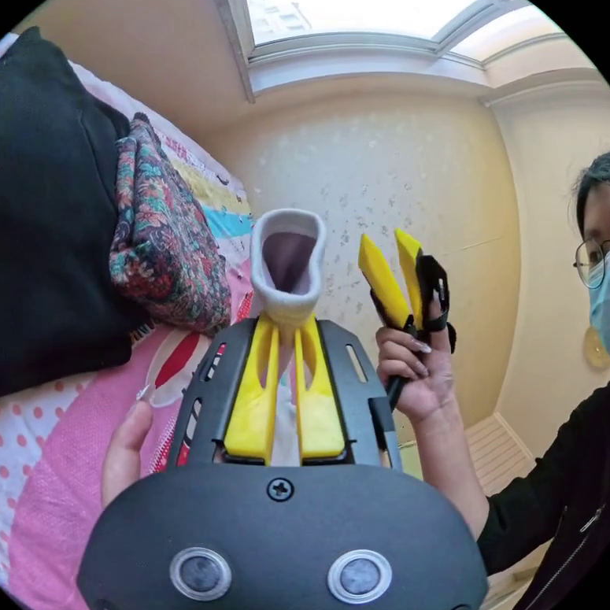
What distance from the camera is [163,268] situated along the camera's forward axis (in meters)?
0.244

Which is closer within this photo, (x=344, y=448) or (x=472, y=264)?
(x=344, y=448)

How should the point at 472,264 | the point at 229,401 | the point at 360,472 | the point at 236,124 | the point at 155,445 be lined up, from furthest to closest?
the point at 472,264
the point at 236,124
the point at 155,445
the point at 229,401
the point at 360,472

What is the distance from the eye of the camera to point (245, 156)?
135.8 centimetres

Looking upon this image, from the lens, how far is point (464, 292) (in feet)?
6.106

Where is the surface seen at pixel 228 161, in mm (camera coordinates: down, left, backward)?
(-1033, 527, -1354)

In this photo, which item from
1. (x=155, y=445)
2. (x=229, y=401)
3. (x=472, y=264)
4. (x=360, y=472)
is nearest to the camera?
(x=360, y=472)

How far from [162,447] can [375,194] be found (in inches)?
71.55

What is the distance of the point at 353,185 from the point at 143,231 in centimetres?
159.9

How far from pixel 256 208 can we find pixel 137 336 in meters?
1.431

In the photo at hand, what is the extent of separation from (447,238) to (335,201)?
102.4 centimetres

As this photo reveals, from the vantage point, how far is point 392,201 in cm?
155.6

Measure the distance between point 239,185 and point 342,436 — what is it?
157.6 centimetres

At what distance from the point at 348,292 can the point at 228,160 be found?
53.12 inches

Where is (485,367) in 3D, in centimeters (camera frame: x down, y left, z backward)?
(75.4, -234.0, -226.9)

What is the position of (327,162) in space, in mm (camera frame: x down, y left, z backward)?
(-1033, -172, -1438)

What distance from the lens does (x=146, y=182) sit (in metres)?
0.247

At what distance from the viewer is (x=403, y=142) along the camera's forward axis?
1.401 metres

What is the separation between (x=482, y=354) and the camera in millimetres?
2185

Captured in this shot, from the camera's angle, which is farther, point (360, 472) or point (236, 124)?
point (236, 124)

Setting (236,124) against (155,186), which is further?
(236,124)

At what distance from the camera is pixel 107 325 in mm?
200

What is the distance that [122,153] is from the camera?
0.223m
